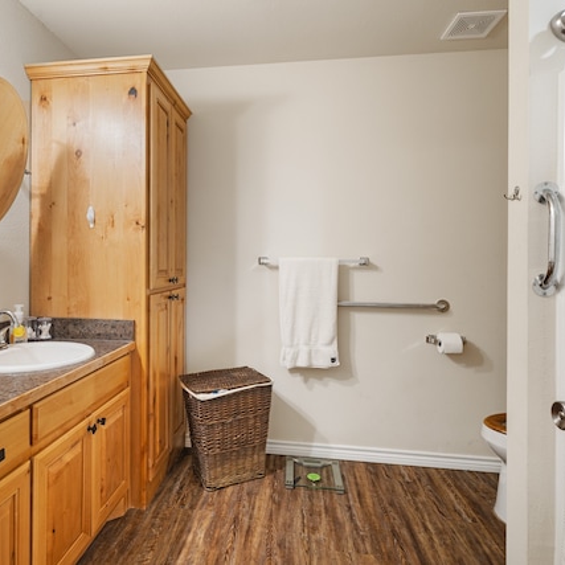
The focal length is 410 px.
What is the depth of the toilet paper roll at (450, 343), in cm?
225.8
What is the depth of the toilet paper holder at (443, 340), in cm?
235.0
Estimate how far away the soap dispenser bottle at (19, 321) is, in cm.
174.8
